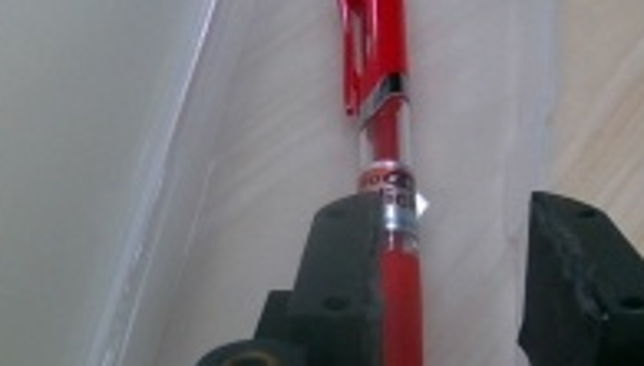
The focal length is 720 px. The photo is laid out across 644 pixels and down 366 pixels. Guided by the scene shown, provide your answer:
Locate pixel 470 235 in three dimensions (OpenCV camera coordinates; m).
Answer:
(0.032, 0.011, 0.150)

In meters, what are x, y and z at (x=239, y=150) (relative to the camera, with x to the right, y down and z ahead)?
(-0.017, -0.007, 0.159)

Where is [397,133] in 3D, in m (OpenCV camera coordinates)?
(0.016, -0.010, 0.145)

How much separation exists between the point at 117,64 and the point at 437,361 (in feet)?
0.310

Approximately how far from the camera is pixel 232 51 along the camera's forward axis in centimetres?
17.2

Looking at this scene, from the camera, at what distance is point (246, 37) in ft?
0.572

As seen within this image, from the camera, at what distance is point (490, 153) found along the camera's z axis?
0.527ft

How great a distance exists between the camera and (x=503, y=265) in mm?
147

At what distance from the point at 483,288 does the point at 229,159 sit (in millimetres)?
61

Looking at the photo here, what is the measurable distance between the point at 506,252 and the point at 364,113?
0.042 meters

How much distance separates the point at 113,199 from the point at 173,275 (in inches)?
0.84

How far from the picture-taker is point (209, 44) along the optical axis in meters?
0.169

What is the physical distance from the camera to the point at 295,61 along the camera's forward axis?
0.171 m

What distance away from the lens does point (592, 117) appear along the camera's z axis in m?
0.167

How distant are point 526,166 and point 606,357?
0.095 m

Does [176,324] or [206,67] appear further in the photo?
[206,67]

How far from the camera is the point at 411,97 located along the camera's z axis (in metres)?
0.168

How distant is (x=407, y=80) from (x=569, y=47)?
49 mm

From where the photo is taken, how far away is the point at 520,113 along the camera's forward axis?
0.546 feet
